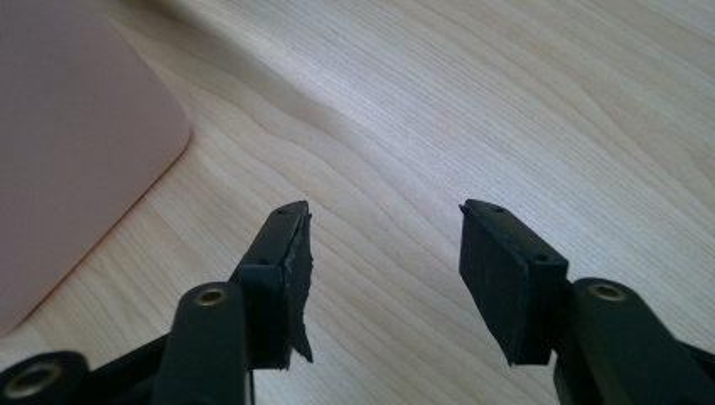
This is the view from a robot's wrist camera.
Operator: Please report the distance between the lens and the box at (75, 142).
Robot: 14.0 centimeters.
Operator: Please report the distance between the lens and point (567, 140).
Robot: 18.5 centimeters.
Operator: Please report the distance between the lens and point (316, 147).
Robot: 19.1 centimeters.
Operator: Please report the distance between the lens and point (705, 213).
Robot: 17.2 centimeters.
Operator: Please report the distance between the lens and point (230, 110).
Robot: 20.0 centimeters.
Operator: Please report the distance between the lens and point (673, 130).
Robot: 18.4 centimeters.
